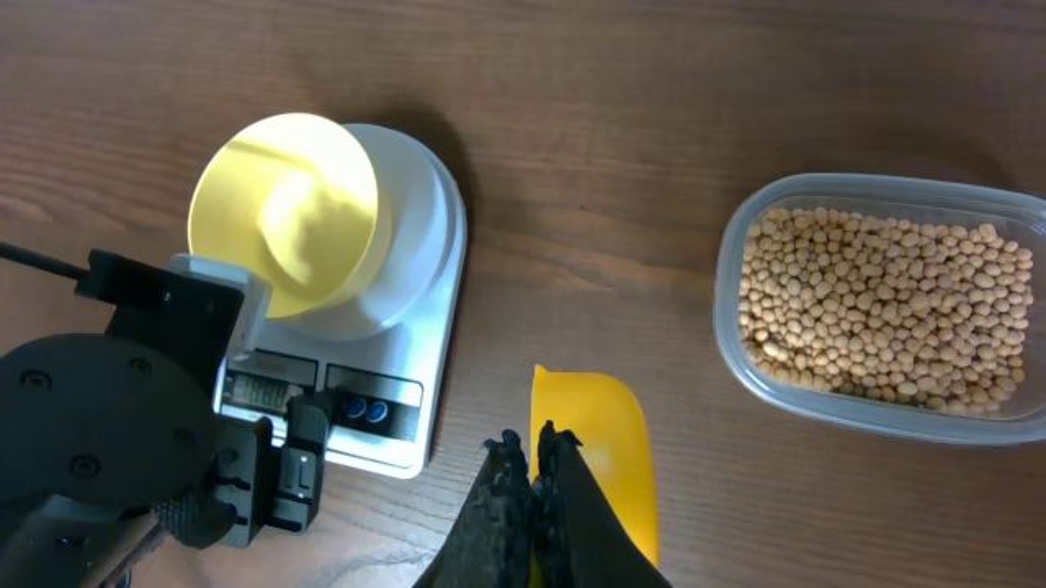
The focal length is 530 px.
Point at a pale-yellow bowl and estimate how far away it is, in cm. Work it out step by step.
Pixel: (285, 206)
Opposite edges: (220, 150), (373, 276)
Apparent span = √((373 - 220)² + (276 - 150)²) = 198 px
Real span ≈ 12.0 cm
Distance from the camera = focal length × real span / apparent span = 530 × 12.0 / 198 = 32.1 cm
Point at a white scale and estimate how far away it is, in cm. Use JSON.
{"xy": [422, 294], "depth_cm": 32.7}
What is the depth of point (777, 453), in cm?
30.9
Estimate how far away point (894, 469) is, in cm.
29.7
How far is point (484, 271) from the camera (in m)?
0.356
